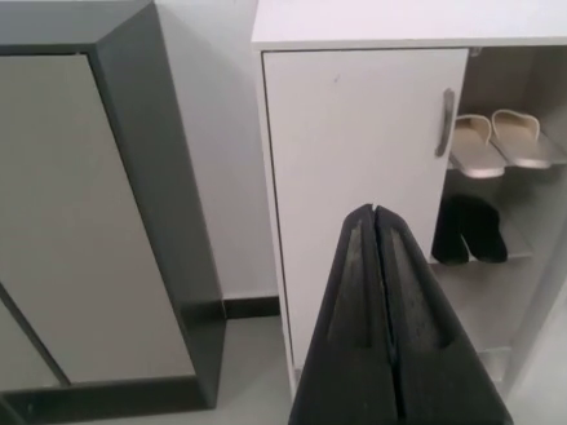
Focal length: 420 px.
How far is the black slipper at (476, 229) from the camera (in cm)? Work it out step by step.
Actual size ≈ 8.5 cm
Endpoints: (461, 233), (499, 225)
Size in pixels = sqrt((499 - 461)^2 + (233 - 225)^2) = 39 px
Distance from the camera = focal length * actual size / size in pixels = 420 * 8.5 / 39 = 91.5 cm
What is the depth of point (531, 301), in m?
0.892
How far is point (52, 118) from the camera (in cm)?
54.1
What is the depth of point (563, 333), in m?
1.228
